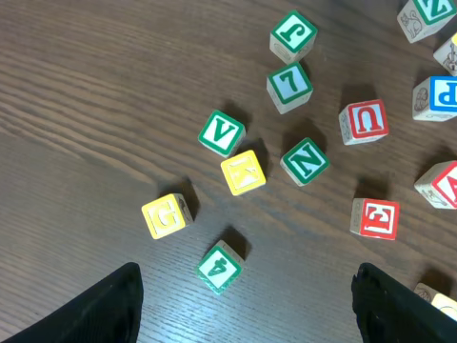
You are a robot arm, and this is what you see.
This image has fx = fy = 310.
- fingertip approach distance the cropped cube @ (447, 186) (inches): 5.8
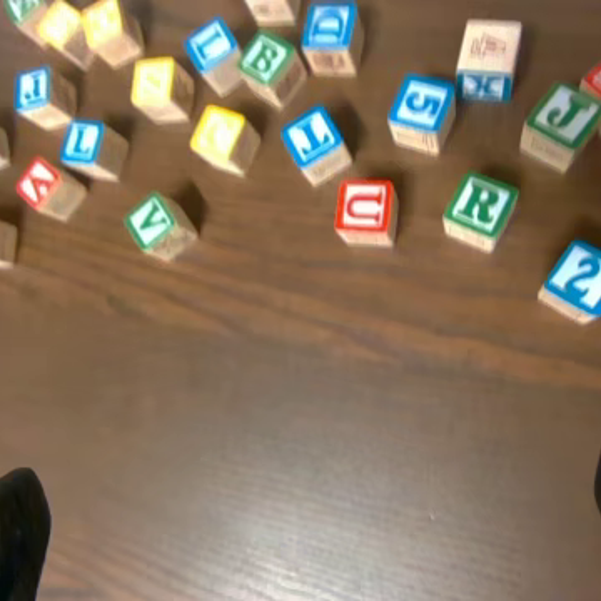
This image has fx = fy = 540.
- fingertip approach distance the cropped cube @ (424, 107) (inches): 9.8
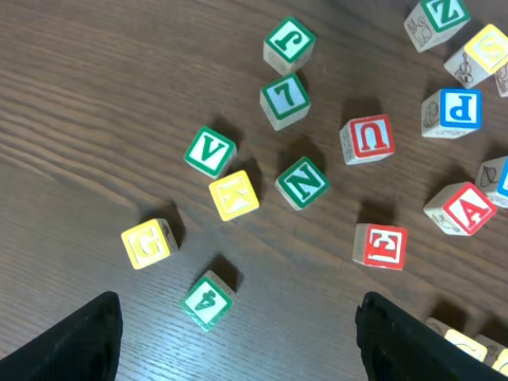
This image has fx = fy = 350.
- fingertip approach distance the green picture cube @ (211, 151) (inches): 7.0
